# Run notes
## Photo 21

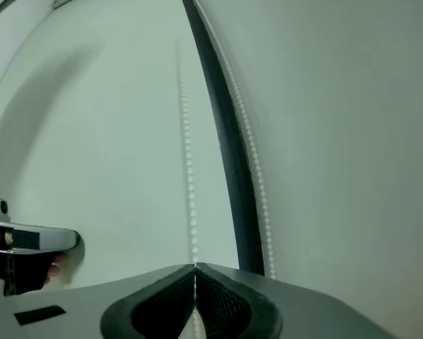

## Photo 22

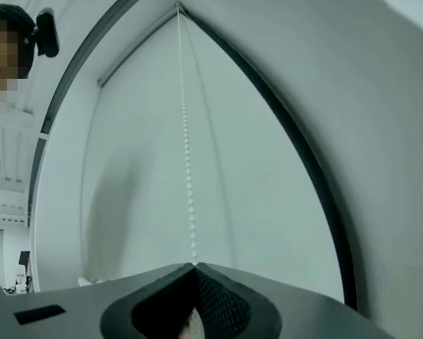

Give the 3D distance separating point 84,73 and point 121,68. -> around 362 mm
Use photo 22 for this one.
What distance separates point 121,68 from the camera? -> around 782 mm
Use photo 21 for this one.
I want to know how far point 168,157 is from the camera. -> around 192 mm
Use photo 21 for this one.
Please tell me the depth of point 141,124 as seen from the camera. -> around 208 mm
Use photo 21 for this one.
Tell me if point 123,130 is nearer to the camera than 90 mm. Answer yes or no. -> no
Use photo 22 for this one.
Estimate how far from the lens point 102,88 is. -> around 868 mm
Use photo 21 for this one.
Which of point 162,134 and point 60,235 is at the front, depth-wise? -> point 60,235
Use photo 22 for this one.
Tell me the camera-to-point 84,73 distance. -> around 792 mm
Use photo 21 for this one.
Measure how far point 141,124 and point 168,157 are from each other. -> around 72 mm
